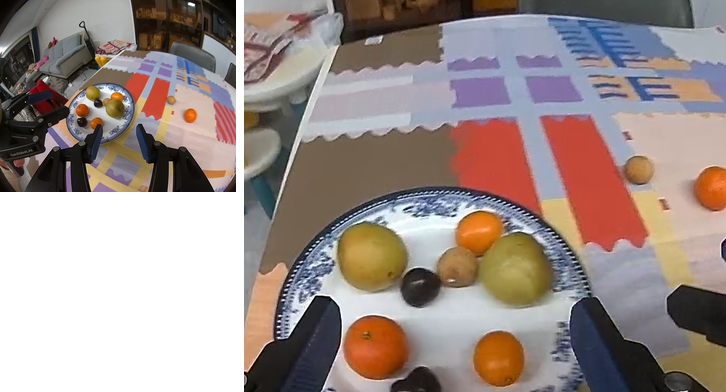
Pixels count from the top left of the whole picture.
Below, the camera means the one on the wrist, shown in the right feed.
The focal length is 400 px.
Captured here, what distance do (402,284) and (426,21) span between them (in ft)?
3.577

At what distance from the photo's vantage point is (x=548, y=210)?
0.330m

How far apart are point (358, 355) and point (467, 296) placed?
0.288ft

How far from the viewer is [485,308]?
0.858ft

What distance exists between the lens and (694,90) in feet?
1.586

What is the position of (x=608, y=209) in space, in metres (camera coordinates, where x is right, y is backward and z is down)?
(0.106, -0.331, 0.011)

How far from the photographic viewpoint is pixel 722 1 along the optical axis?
3.475 feet

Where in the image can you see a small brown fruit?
(639,169)

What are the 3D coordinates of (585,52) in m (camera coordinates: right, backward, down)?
(0.147, -0.542, -0.207)

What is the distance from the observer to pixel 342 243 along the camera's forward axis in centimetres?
24.7

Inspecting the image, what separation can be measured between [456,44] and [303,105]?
2.315 ft

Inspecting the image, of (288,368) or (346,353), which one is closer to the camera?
(288,368)

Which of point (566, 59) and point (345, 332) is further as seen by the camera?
point (566, 59)

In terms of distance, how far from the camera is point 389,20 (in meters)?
1.180

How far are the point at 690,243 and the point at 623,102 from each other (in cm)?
21.0

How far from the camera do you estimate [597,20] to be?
0.641m

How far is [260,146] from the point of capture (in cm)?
112.2

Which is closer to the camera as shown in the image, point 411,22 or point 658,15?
point 658,15
